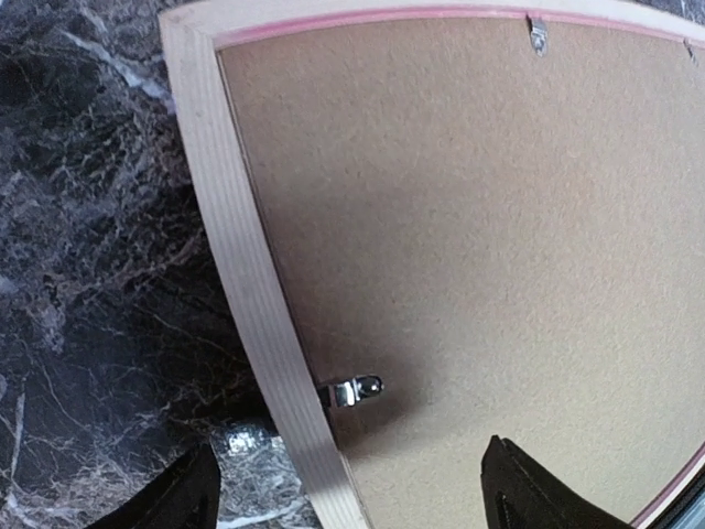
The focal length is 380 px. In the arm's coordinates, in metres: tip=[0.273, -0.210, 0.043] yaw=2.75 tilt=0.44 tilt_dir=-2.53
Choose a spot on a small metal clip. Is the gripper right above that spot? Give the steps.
Small metal clip: pixel (344, 393)
Going straight down, the gripper lands at: (335, 433)
Error right in the image ≈ 0.006 m
Error up in the image ≈ 0.010 m
Image right, in the arm's axes = (cos(yaw), sin(yaw)) = (cos(2.75), sin(2.75)) = (-0.924, 0.382)
Image up, in the arm's axes = (-sin(yaw), cos(yaw)) = (-0.382, -0.924)
Move = error right × image right + error up × image up = 0.006 × (-0.924, 0.382) + 0.010 × (-0.382, -0.924) = (-0.009, -0.007) m
Target = tip + move = (0.273, -0.210) + (-0.009, -0.007) = (0.264, -0.217) m
Length of the move = √((-0.009)² + (-0.007)²) = 0.011 m
Lined up (within 0.02 m)? 0.011 < 0.02, so yes
